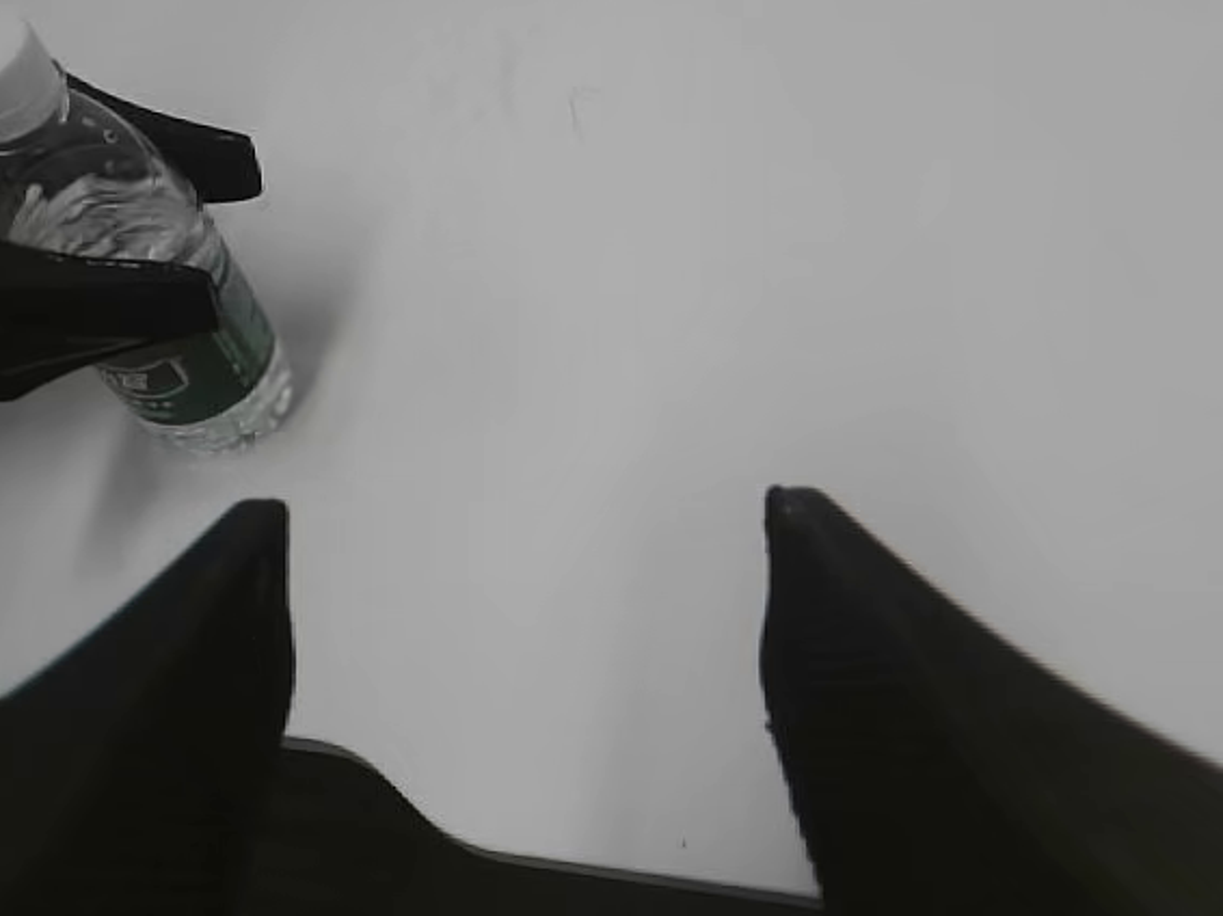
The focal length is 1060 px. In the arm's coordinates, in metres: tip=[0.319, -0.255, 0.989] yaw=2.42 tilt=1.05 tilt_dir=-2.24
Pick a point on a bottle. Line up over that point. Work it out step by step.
Bottle: at (122, 238)
Going straight down, the gripper lands at: (587, 904)
Gap right in the picture ~ -0.131 m
Gap up in the picture ~ 0.173 m
Picture right, in the arm's axes = (cos(yaw), sin(yaw)) = (cos(2.42), sin(2.42)) = (-0.751, 0.661)
Picture up, in the arm's axes = (-sin(yaw), cos(yaw)) = (-0.661, -0.751)
Move = gap right * picture right + gap up * picture up = -0.131 * (-0.751, 0.661) + 0.173 * (-0.661, -0.751) = (-0.016, -0.217) m
New position = tip + move = (0.319, -0.255) + (-0.016, -0.217) = (0.303, -0.472) m
Length of the move = sqrt((-0.016)**2 + (-0.217)**2) = 0.218 m
Lined up to begin with (within 0.02 m)? 0.218 >= 0.02, so no
